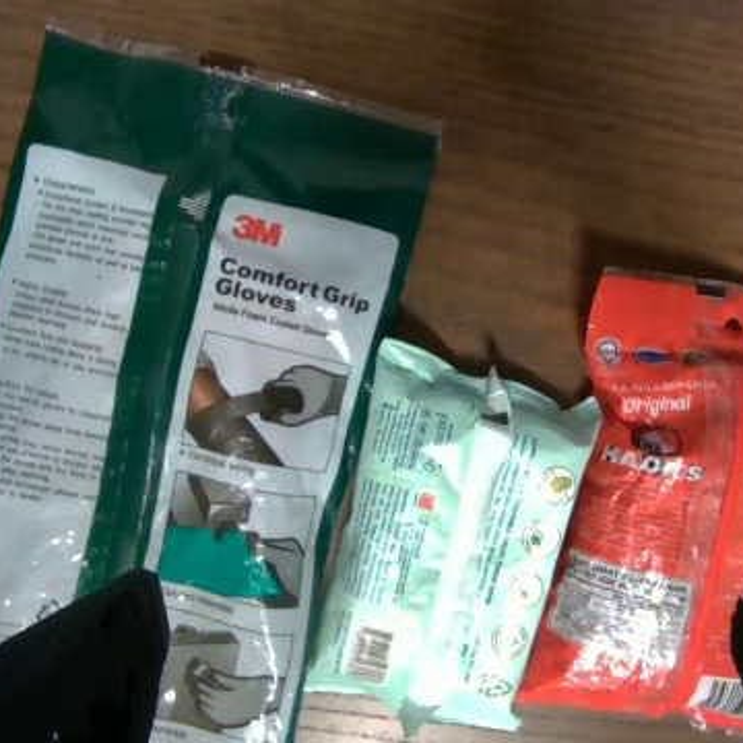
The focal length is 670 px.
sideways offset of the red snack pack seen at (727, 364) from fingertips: Right: 0.10 m
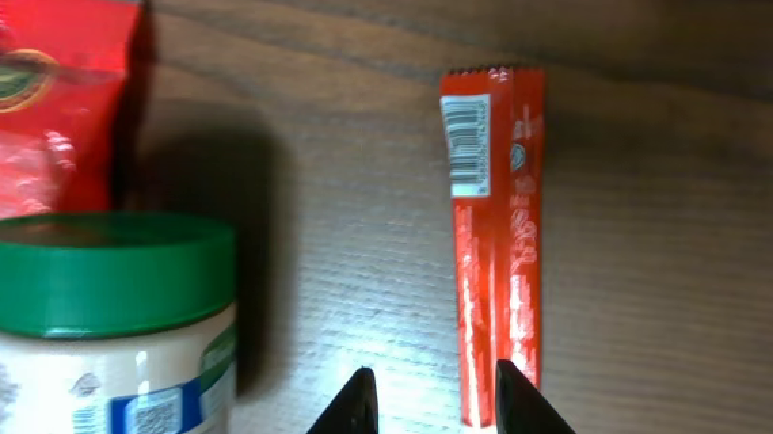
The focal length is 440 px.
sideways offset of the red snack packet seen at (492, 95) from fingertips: Right: 0.02 m
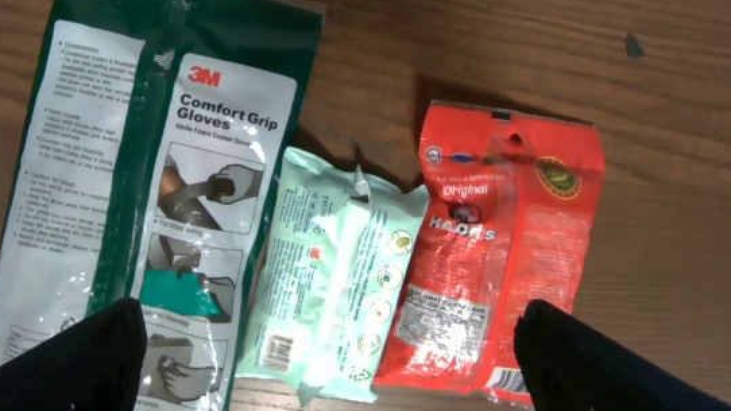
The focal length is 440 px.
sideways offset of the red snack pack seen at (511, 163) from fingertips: Right: 0.10 m
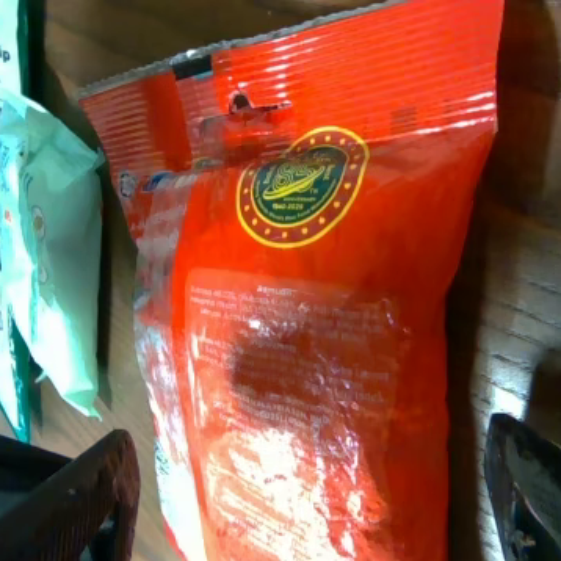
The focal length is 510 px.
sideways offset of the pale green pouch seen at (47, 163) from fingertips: Left: 0.09 m
